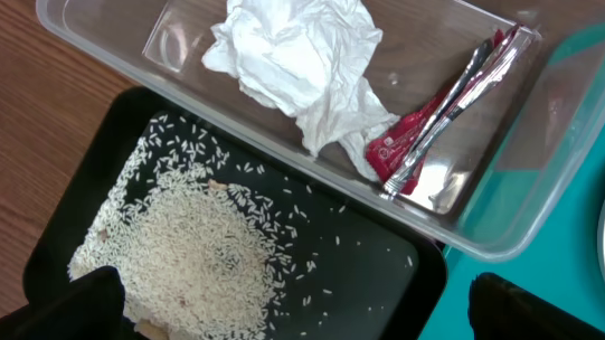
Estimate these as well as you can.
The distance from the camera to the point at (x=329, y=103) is 0.253 meters.
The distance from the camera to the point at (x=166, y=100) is 0.302 meters.
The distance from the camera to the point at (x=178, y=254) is 0.299 meters.
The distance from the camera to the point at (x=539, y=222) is 0.177 meters.
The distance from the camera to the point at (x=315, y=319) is 0.284 meters.
